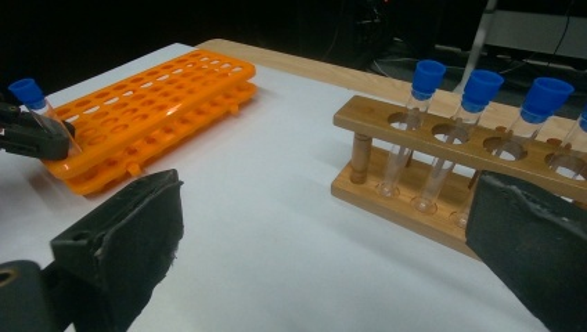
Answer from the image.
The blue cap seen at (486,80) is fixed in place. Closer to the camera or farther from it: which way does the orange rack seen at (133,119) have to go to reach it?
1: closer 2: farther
1

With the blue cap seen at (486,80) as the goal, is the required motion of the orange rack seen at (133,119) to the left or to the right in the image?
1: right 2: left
1

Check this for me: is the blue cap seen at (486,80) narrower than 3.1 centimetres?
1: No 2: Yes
2

